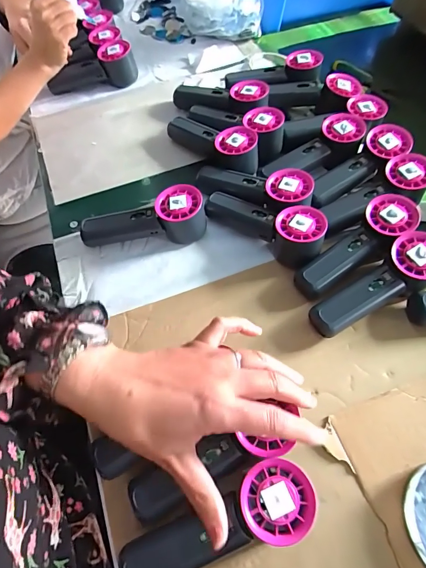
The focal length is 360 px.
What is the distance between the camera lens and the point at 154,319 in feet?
1.348

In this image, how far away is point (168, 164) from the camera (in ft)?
1.765

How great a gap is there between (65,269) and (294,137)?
1.222ft

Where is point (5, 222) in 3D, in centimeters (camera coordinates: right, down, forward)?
(-48.0, -14.2, 82.5)

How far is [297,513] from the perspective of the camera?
27.0 cm

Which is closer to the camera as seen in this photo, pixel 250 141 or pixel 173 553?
pixel 173 553

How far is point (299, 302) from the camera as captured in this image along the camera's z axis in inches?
16.35

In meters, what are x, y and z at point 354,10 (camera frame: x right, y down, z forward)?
(0.313, -0.603, 0.787)

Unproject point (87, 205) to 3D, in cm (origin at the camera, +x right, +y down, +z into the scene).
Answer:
(-18.1, -11.3, 51.3)

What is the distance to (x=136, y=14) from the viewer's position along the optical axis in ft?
2.657

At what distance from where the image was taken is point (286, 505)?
27.2 centimetres

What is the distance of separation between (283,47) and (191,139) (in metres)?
0.380

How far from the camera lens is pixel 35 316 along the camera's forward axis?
0.279m

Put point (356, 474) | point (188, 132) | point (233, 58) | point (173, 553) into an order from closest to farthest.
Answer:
1. point (173, 553)
2. point (356, 474)
3. point (188, 132)
4. point (233, 58)

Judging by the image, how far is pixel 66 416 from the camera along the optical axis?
34.4cm

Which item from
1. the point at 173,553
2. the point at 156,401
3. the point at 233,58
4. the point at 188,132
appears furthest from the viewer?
the point at 233,58

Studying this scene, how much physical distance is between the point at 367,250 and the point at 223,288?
6.73 inches

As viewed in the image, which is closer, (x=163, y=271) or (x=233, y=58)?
(x=163, y=271)

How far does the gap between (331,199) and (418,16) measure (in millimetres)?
482

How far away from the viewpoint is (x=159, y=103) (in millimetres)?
612

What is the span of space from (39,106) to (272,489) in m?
0.675

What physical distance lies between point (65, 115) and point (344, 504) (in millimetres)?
674

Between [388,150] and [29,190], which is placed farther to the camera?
[29,190]
